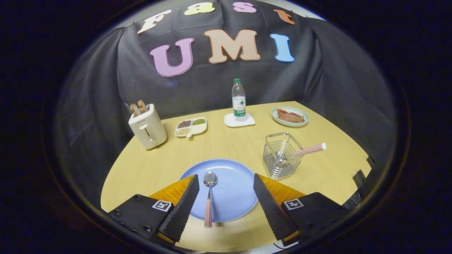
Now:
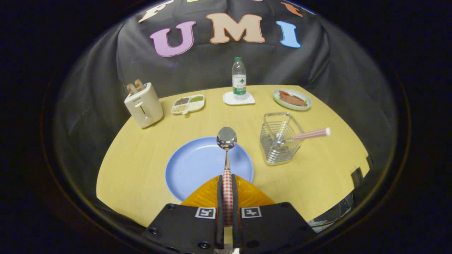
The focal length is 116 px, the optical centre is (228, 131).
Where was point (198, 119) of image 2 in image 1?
[202, 141]
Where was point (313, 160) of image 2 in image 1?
[314, 173]
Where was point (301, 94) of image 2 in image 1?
[298, 110]
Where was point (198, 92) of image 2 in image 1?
[199, 115]
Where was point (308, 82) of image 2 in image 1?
[304, 96]
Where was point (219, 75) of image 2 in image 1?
[219, 96]
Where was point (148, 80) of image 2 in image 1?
[151, 101]
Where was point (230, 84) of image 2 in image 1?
[230, 106]
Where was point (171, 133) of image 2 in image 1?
[177, 156]
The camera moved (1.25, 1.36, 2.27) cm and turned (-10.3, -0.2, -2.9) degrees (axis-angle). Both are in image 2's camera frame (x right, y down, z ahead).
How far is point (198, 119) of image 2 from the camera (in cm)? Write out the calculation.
Same point in image 1: (202, 141)
Lens distortion: small
Without the rotation = (202, 141) rotated by (10.3, 0.2, 2.9) degrees = (202, 119)
Parallax in x = 202 - 198 = 4 px, too small to triangulate
Depth by eye ≈ 44.0 cm
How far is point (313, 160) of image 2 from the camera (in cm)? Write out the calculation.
Same point in image 1: (314, 173)
Lens distortion: too large to triangulate
Depth by eye ≈ 25.0 cm
